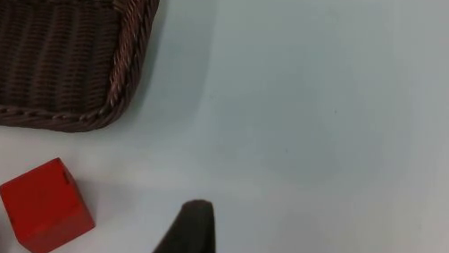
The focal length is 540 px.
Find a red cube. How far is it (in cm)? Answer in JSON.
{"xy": [45, 207], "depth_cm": 40.8}
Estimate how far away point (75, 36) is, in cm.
52.7
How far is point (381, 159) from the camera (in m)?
0.478
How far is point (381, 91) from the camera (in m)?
0.514
